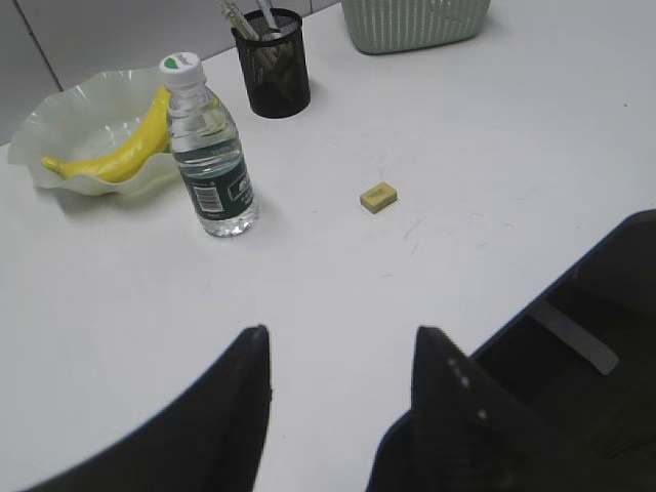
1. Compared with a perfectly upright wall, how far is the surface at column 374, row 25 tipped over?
7°
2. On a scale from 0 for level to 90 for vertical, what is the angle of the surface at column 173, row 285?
0°
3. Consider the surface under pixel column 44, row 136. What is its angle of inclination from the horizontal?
54°
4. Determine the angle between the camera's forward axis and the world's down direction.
41°
